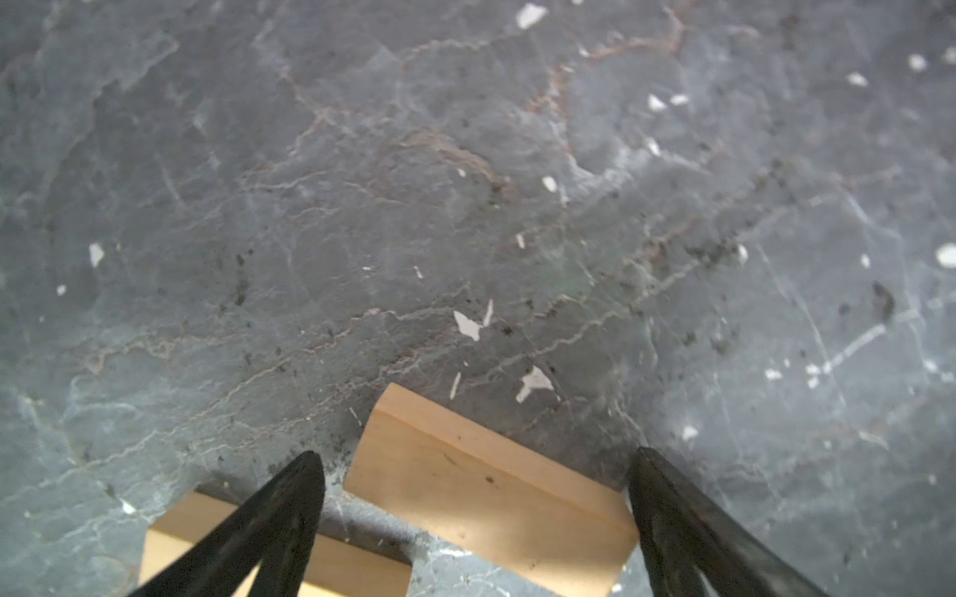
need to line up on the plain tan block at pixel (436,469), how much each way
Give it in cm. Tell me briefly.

Correction is 1.0 centimeters to the left and 1.0 centimeters up.

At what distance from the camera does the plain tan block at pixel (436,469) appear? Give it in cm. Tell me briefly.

Around 8.5 centimeters.

